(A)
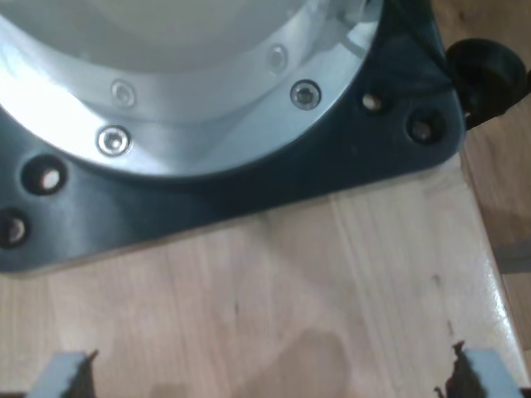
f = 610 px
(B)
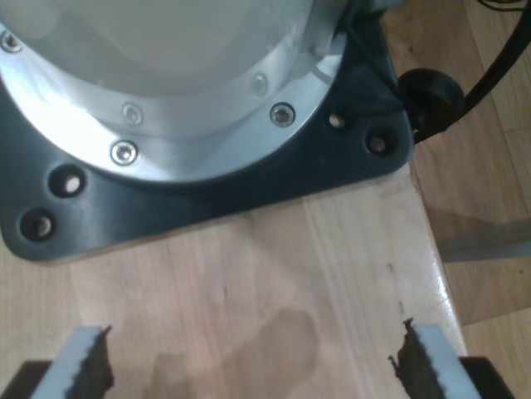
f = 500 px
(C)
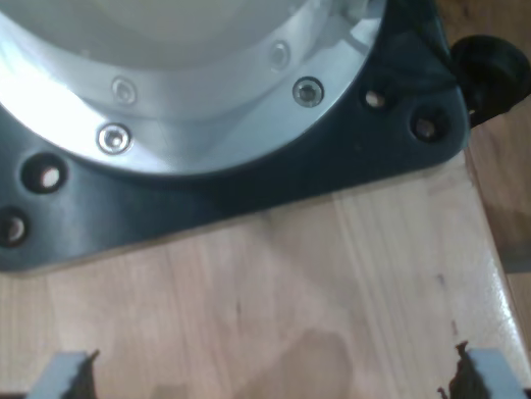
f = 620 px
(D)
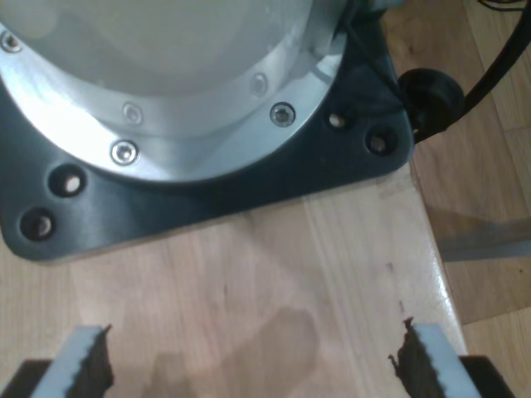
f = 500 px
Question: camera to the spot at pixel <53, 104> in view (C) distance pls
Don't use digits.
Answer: seventeen centimetres

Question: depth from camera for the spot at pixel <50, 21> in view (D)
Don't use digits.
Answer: eight centimetres

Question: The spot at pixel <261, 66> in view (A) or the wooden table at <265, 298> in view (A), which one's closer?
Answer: the spot at pixel <261, 66> in view (A)

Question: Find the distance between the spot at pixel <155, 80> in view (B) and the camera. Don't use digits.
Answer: ten centimetres

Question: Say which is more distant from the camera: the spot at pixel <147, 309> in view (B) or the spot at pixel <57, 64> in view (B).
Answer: the spot at pixel <147, 309> in view (B)

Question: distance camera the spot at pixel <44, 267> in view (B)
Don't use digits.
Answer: eighteen centimetres

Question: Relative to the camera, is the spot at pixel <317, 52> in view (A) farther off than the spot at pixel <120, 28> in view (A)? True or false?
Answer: true

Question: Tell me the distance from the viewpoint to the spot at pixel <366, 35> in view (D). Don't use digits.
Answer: sixteen centimetres

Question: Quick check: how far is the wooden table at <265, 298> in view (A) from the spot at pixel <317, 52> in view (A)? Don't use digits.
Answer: eight centimetres

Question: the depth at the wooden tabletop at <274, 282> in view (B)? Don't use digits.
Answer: eighteen centimetres

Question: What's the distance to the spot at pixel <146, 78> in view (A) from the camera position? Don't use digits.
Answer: eleven centimetres

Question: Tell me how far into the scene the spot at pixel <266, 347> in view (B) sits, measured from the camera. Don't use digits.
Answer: eighteen centimetres

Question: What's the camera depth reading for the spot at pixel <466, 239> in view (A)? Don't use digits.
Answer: eighteen centimetres

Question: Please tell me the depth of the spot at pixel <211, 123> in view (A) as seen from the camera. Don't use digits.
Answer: fourteen centimetres

